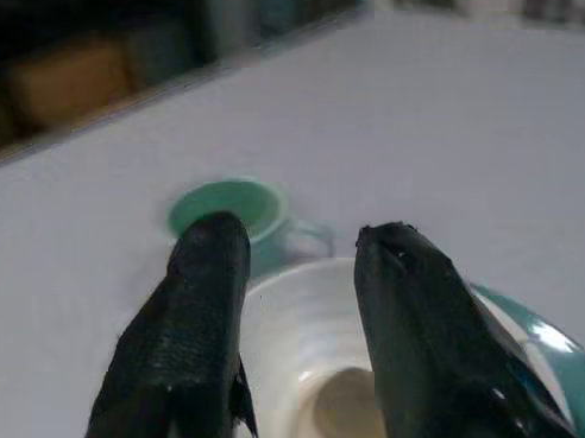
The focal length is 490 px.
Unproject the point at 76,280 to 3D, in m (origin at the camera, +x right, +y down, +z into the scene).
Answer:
(-0.175, 0.050, 0.384)

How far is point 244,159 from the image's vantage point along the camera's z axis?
0.521 m

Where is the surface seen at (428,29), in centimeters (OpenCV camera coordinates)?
(23.7, -33.3, 84.8)

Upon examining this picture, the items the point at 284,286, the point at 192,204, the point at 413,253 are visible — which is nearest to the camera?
the point at 413,253

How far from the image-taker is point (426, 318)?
0.071 metres

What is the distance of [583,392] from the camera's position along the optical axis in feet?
0.825

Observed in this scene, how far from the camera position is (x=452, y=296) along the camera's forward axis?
0.072 m

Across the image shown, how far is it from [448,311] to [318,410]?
0.672 feet

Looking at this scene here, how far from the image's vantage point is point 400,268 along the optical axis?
0.078m

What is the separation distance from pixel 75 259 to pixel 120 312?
84 mm

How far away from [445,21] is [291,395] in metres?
0.792

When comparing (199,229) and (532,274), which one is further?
(532,274)

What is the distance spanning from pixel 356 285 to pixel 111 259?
34.6 centimetres

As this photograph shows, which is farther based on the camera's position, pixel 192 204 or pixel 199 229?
pixel 192 204

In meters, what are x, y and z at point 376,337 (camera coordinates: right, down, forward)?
(0.015, 0.021, 0.089)

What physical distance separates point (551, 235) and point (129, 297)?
1.098 feet

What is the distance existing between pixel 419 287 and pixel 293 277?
0.194 metres

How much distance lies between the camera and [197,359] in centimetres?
6.1

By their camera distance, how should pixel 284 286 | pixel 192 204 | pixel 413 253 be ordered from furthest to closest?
pixel 192 204 > pixel 284 286 > pixel 413 253

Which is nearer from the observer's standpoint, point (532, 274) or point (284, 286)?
point (284, 286)

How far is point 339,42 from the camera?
0.840 meters

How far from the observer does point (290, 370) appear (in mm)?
260

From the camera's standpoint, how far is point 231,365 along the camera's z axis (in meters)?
0.066
